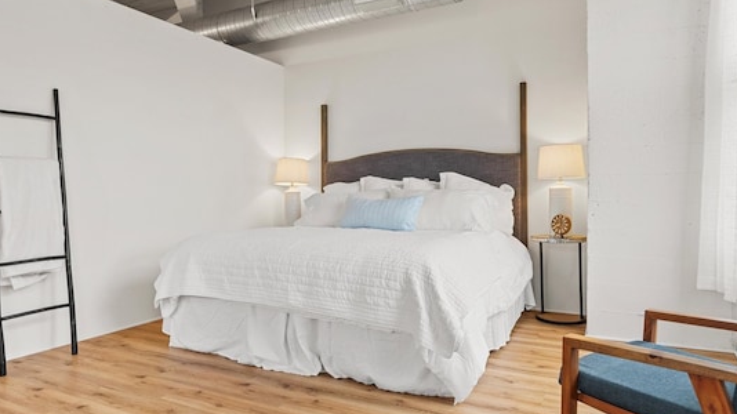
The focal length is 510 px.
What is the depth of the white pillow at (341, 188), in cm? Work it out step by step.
Edges: (323, 188), (359, 187)
Physical size ≈ 35.0 cm
Size in the image = √((359 - 323)² + (188 - 187)²) = 36 px
Distance = focal length × physical size / size in the image = 510 × 35.0 / 36 = 495.8 cm
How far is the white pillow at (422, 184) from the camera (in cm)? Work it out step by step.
Edges: (402, 183), (439, 183)
Physical size ≈ 31.9 cm
Size in the image = 439 - 402 = 37 px
Distance = focal length × physical size / size in the image = 510 × 31.9 / 37 = 439.7 cm
